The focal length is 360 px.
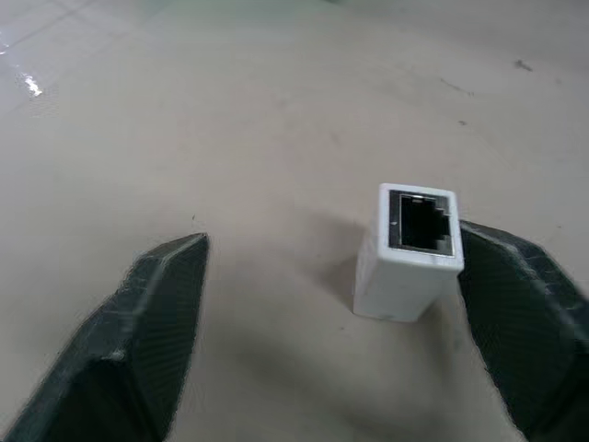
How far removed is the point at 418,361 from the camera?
0.310ft

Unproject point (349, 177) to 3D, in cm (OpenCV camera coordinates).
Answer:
(1.9, -1.6, 12.6)

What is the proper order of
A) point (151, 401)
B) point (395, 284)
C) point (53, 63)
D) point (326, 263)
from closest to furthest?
point (151, 401), point (395, 284), point (326, 263), point (53, 63)

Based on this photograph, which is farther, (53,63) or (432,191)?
(53,63)

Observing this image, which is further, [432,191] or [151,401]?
[432,191]

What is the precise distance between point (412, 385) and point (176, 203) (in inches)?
3.49

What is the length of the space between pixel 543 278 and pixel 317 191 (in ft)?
0.23

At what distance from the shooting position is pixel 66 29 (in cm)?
18.0

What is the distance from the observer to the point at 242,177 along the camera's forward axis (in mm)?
127

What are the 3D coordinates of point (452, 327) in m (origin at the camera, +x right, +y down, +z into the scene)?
(0.043, 0.028, 0.099)

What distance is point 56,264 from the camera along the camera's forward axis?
4.14 inches

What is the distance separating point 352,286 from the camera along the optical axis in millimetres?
105

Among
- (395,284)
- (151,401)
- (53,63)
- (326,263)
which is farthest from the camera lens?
(53,63)

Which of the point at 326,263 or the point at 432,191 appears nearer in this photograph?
the point at 432,191

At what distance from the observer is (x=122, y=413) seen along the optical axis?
2.40 inches

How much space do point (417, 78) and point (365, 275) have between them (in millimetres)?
104

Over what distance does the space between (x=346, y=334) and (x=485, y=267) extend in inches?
1.53

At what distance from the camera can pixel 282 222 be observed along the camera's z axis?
0.12m

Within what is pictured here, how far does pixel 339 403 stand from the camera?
0.09 m

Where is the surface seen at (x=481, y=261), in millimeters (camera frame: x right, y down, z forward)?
(43, 9, 83)

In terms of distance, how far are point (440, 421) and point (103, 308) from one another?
3.10 inches

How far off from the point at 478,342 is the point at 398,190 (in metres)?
0.04

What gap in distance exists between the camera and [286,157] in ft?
0.43
